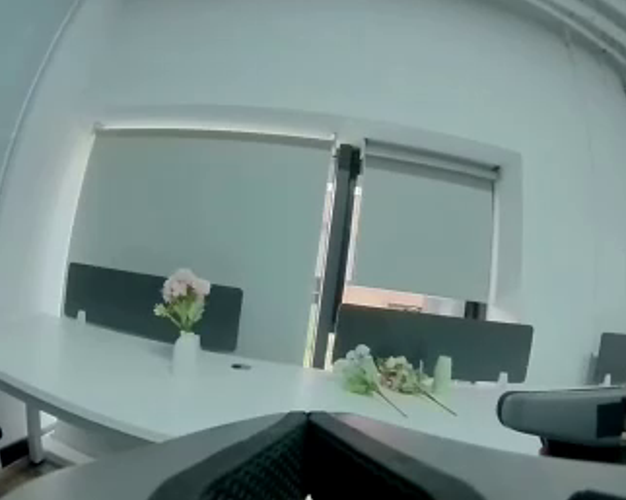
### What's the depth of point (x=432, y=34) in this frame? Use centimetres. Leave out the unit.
125.0

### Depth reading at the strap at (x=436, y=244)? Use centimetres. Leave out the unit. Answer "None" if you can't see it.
None

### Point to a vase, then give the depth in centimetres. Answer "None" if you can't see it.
(x=183, y=349), 70.3 centimeters

